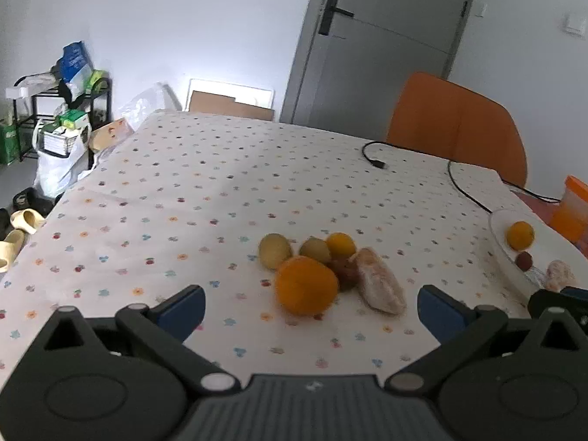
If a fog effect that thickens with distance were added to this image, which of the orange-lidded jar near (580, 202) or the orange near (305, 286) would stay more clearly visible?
the orange

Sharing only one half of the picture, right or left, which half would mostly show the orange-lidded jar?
right

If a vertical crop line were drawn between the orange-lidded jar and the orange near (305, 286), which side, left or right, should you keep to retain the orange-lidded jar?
right

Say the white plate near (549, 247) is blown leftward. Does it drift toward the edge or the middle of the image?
the middle

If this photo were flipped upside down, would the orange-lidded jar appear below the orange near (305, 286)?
yes

